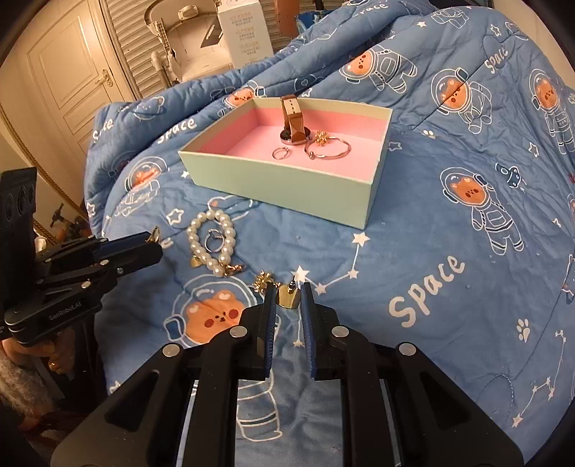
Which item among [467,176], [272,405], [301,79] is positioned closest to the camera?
[272,405]

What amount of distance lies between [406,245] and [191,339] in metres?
0.174

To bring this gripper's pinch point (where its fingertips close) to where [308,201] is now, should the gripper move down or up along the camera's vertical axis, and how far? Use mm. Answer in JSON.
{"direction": "up", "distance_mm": 61}

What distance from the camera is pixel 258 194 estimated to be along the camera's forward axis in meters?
0.201

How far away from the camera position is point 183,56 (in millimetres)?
867

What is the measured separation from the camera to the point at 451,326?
10.8cm

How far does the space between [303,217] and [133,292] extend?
17.0 centimetres

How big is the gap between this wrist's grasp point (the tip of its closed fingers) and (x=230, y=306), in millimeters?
48

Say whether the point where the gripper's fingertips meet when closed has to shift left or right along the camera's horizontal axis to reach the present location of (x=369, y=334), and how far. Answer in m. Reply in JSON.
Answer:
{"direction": "right", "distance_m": 0.051}

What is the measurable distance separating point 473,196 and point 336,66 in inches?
11.32

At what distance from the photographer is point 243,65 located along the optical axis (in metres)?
0.468

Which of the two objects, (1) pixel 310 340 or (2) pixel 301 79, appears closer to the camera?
(1) pixel 310 340

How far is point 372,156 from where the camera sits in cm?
22.8

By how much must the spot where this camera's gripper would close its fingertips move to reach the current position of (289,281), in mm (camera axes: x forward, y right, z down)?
(26, 0, -1)

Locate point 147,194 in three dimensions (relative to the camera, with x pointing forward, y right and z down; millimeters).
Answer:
(239, -177, -47)

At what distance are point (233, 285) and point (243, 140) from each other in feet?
0.706

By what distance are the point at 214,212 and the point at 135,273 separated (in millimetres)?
100

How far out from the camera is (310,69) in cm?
27.7

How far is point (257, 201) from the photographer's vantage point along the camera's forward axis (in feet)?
0.693

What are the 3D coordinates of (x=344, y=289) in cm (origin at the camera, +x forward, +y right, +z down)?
(14.4, 3.9, 3.9)

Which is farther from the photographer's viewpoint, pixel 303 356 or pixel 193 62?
pixel 193 62

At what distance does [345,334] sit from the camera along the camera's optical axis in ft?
0.251

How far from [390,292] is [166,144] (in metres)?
0.344

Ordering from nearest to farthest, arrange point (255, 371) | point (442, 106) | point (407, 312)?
point (255, 371) < point (407, 312) < point (442, 106)

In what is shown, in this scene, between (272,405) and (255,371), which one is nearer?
(255,371)

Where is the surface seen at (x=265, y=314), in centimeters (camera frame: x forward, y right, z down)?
(9.1, -0.9, 3.6)

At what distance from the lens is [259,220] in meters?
0.196
